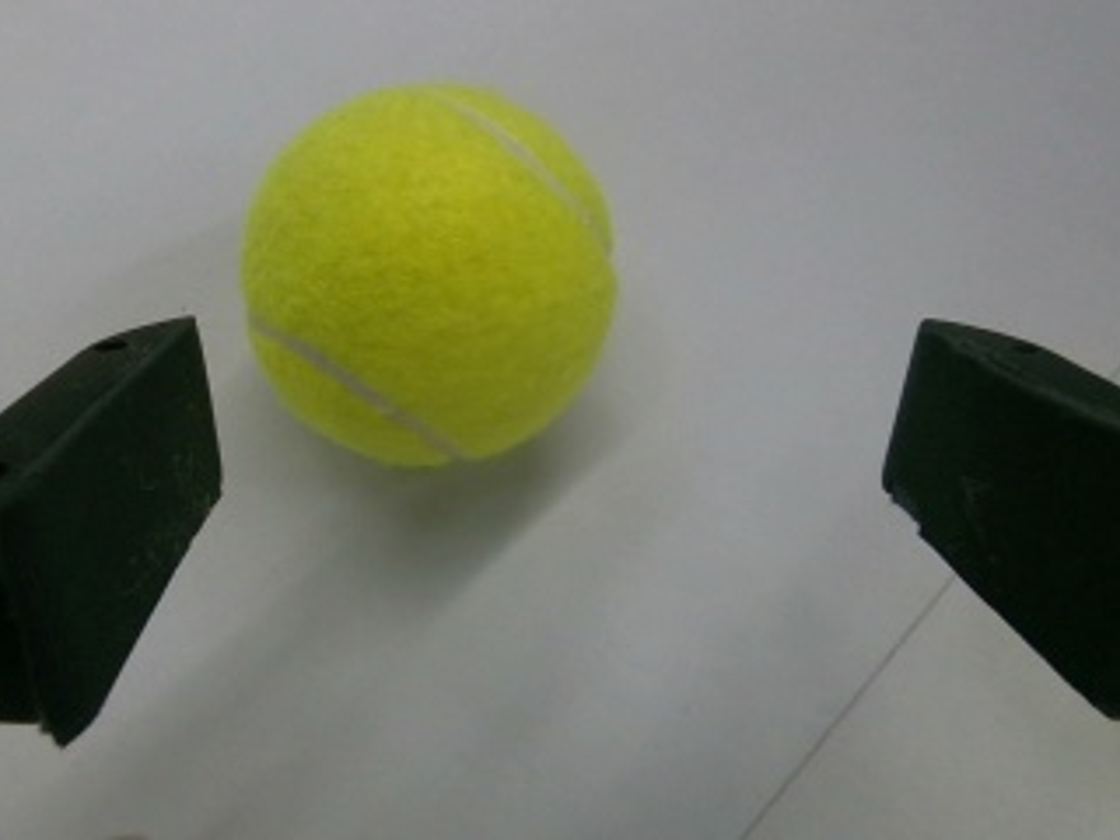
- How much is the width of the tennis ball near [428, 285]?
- Width-wise, the tennis ball near [428, 285] comes in at 0.058 meters.
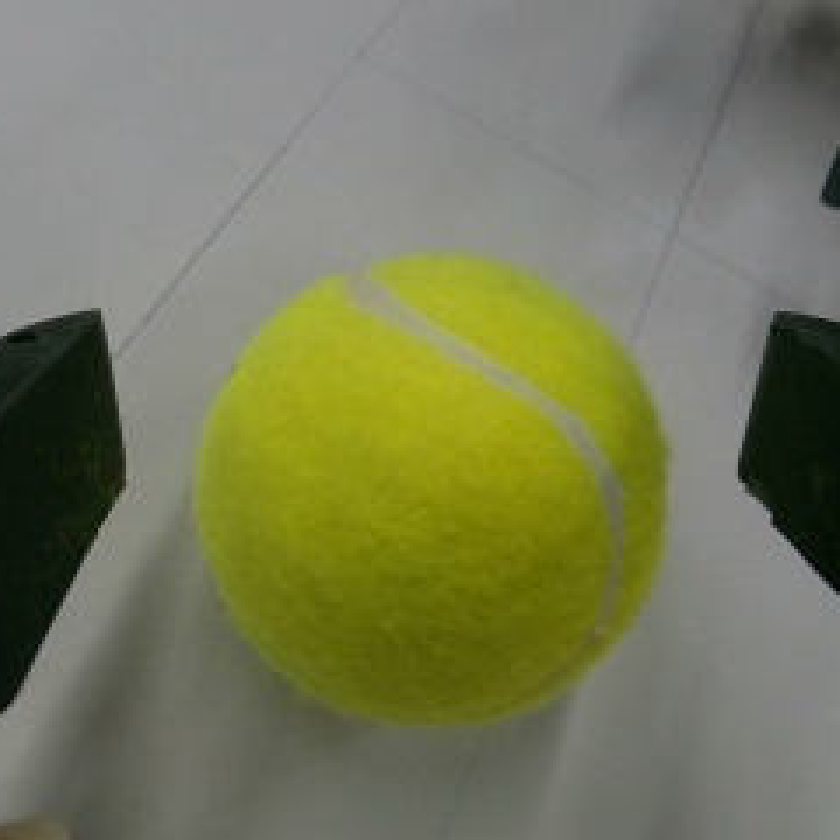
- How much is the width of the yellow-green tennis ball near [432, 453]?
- Width-wise, the yellow-green tennis ball near [432, 453] comes in at 0.058 meters.
